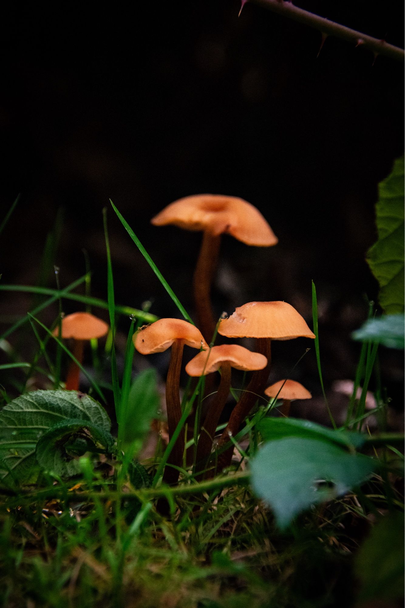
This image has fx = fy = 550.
From the image, the width of the tall mushroom with wavy cap at (264, 333) is estimated at 4.0 cm.
Physically, the tall mushroom with wavy cap at (264, 333) is about 7.2 cm in length.
Edge to edge, the mushroom stem at (174, 410) spans 0.6 cm.
The mushroom stem at (174, 410) is at a depth of 23.7 cm.
The longest measurement of the mushroom at (160, 344) is around 6.9 cm.
